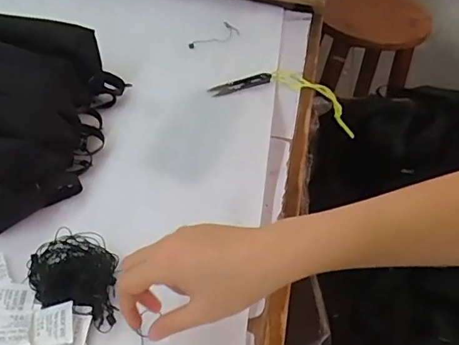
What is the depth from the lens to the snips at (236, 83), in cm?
69.4
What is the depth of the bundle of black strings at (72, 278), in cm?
47.1
